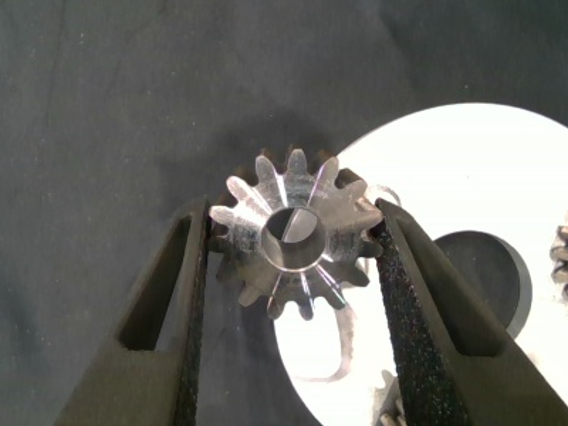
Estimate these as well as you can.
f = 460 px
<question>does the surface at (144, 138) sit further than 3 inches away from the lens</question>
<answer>yes</answer>
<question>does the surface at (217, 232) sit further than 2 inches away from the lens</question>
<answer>yes</answer>
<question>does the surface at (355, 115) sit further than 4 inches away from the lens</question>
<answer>yes</answer>
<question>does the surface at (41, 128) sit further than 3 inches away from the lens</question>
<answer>yes</answer>
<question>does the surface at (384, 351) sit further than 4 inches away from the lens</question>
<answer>yes</answer>
